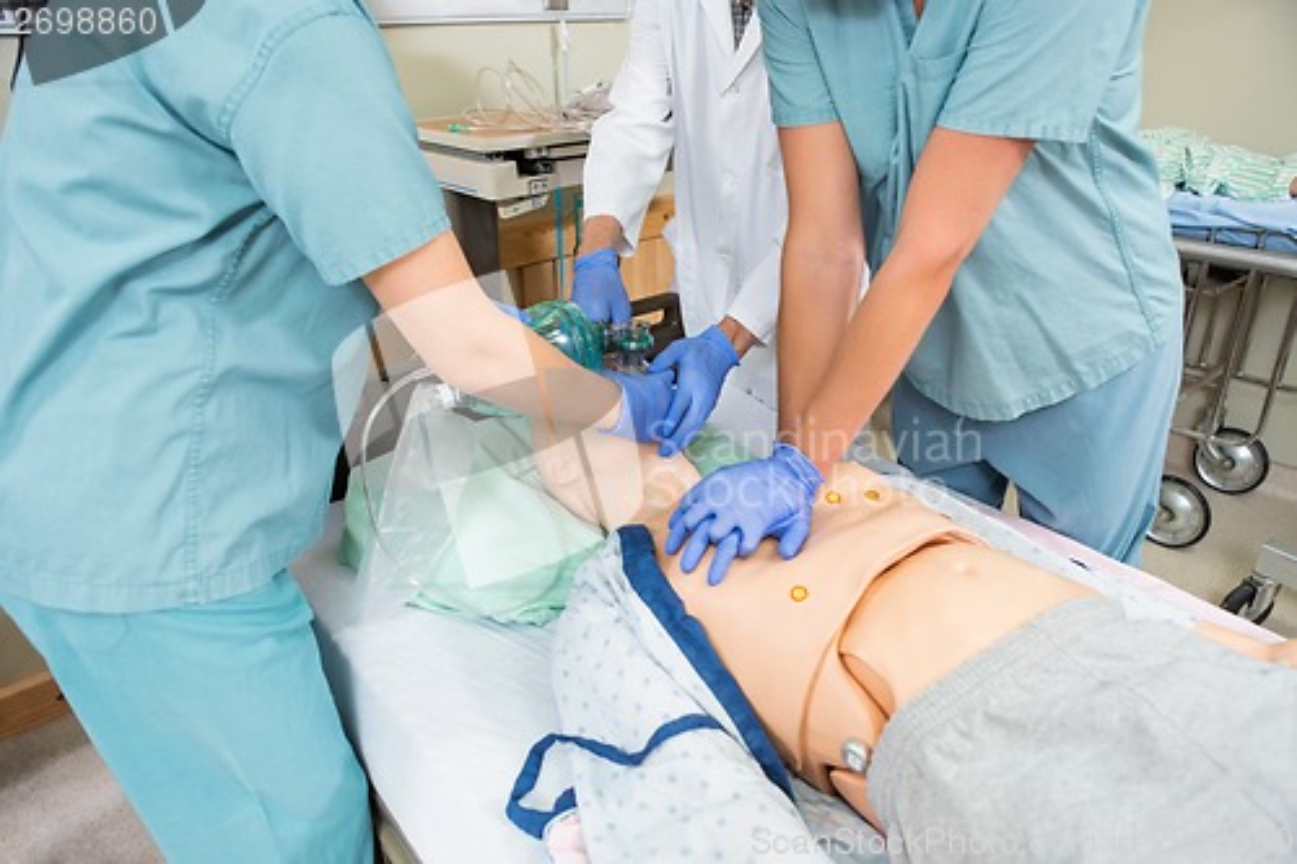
[request] Jaw opening for the blue latex glove at (745, 509), in cm? A rough figure will do.
[reply] 11 centimetres.
[request] Please tell me the depth of the blue latex glove at (745, 509) as seen from the camera. In cm, please. A rough figure will do.
[reply] 126 centimetres.
[request] I'm curious how wide the bed wheel at (1230, 460) is. In cm, please. A rough figure will do.
[reply] 14 centimetres.
